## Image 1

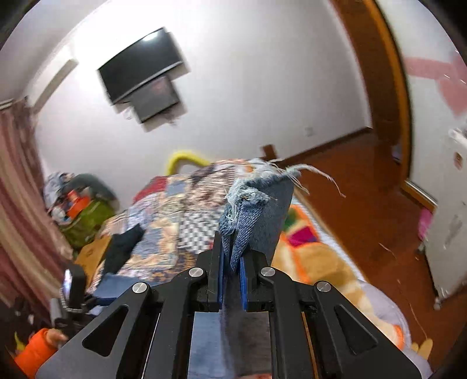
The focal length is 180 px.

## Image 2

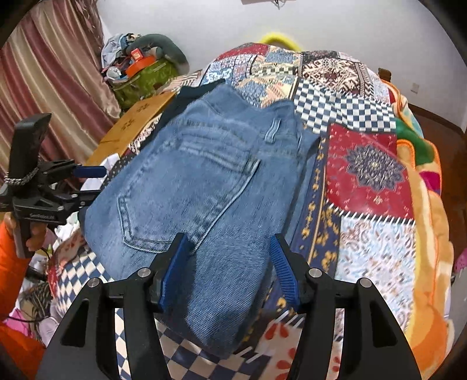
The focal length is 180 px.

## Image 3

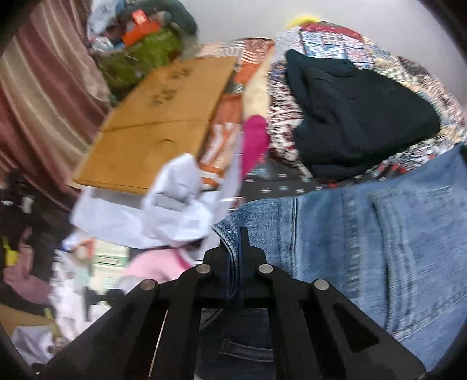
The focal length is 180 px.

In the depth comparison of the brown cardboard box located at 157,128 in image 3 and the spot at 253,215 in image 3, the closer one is the spot at 253,215 in image 3.
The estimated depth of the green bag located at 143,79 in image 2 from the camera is 118.0 centimeters.
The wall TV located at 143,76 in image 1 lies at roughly 114.3 centimeters from the camera.
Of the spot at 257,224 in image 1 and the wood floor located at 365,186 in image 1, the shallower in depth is the spot at 257,224 in image 1.
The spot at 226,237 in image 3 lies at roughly 10.2 centimeters from the camera.
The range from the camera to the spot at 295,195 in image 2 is 16.9 centimeters.
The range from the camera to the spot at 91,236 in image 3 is 34.3 centimeters.
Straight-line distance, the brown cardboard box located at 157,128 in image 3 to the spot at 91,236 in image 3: 32.8 centimeters.
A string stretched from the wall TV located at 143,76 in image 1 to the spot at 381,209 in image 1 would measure 202.4 centimeters.
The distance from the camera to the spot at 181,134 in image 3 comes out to 30.8 centimeters.
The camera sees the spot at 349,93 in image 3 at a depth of 22.6 centimeters.
